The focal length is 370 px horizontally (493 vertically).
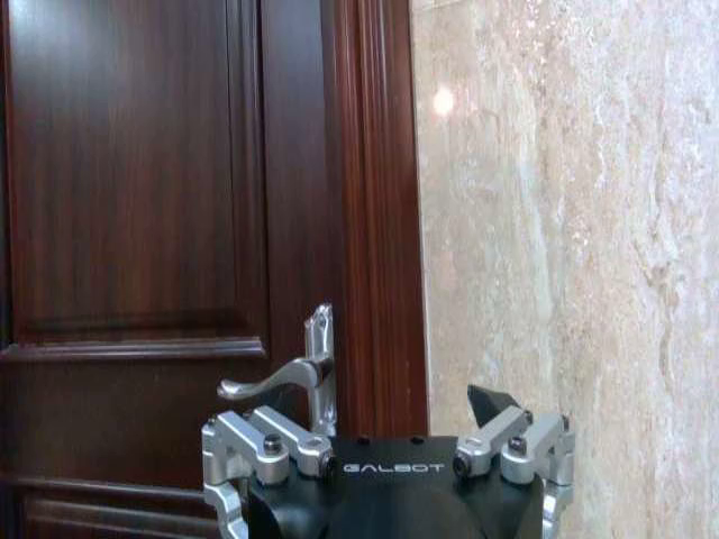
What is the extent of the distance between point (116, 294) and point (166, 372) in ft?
0.361

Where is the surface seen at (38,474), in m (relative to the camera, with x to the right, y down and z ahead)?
(-0.455, 0.212, 0.516)

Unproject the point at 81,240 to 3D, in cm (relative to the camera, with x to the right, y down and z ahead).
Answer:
(-38.3, -3.4, 49.8)

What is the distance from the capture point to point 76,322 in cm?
50.1

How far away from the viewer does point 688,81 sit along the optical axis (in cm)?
23.5

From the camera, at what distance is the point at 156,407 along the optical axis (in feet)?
1.516

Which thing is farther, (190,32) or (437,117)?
(190,32)

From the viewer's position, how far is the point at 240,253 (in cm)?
43.1

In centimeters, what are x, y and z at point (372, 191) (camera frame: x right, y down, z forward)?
(0.8, -4.6, 27.0)

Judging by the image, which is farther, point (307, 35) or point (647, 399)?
point (307, 35)

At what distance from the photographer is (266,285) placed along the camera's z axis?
1.383ft

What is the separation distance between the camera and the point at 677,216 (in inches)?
9.31

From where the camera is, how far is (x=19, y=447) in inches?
20.70

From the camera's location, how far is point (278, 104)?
0.417m

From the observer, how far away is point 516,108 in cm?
26.2

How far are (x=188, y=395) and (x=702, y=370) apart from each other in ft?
1.598

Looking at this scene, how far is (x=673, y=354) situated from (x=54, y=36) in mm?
746

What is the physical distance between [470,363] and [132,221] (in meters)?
0.442

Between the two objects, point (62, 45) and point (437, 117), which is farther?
point (62, 45)

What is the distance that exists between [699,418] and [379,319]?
21.1cm

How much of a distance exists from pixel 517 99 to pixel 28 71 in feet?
2.143
